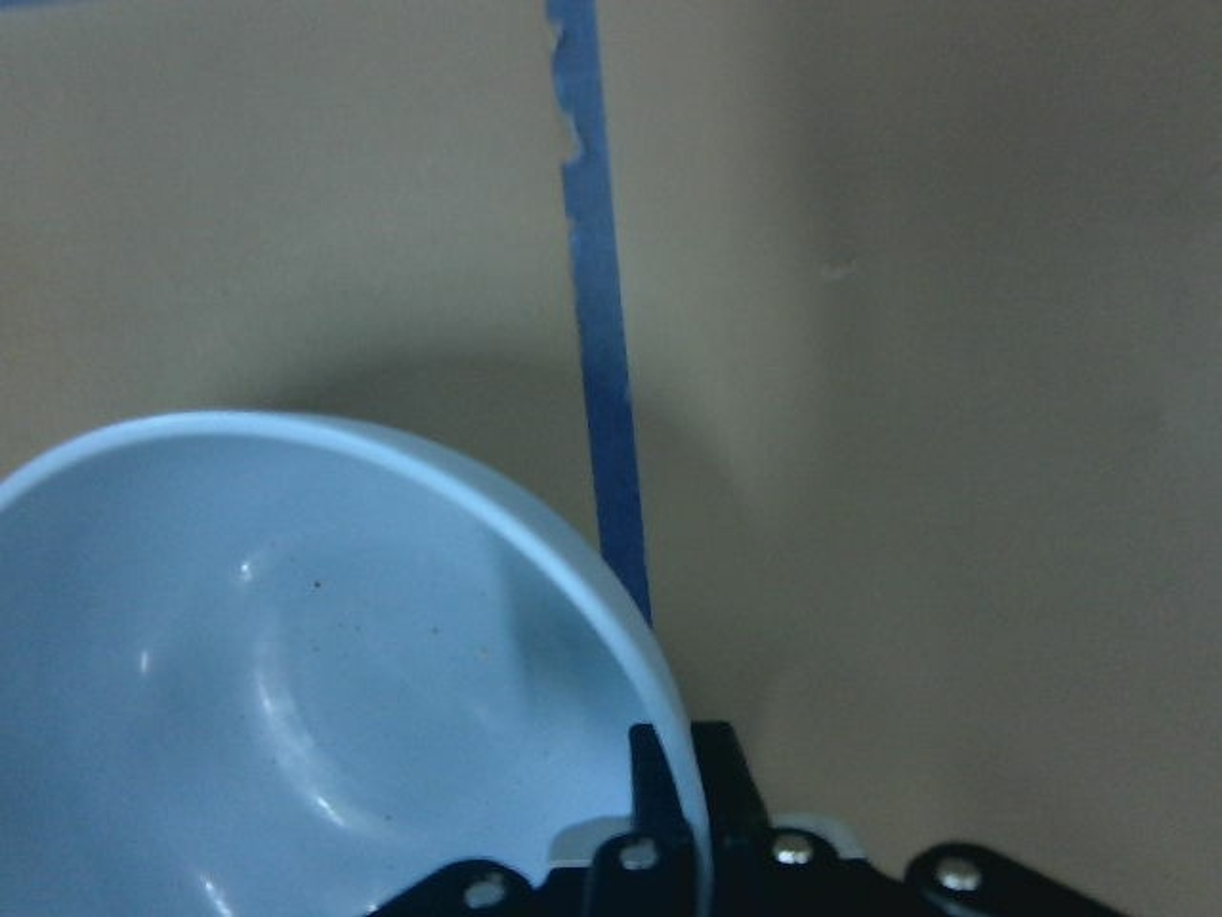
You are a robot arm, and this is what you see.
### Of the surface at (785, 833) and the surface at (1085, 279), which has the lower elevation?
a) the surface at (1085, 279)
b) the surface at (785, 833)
a) the surface at (1085, 279)

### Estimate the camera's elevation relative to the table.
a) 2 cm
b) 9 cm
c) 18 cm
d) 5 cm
c) 18 cm

